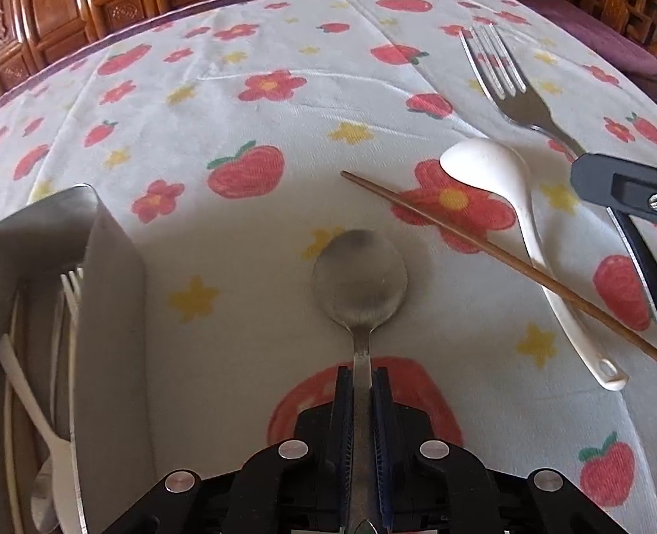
Prompt: Can you estimate how far the surface at [142, 28] is from the brown chopstick @ [503, 257]? Measure in inches.
Response: Approx. 43.5 in

Prompt: How far do you reckon the surface at [363, 136] is from the white ceramic spoon @ [489, 168]? Measure in inches.
Response: Approx. 3.5 in

Prompt: Given the brown chopstick @ [503, 257] and the surface at [511, 509], return the one farther from the camera.
Response: The brown chopstick @ [503, 257]

Prompt: Where along the depth axis is the white ceramic spoon @ [489, 168], counting from the camera? Measure in inches.
Response: Approx. 7.0 in

Prompt: Compare the depth of the metal spoon @ [359, 281] and the surface at [363, 136]. Which is farther?
Response: The surface at [363, 136]

Prompt: Depth reading at the surface at [439, 396]? Measure in inches.
Response: Approx. 5.5 in

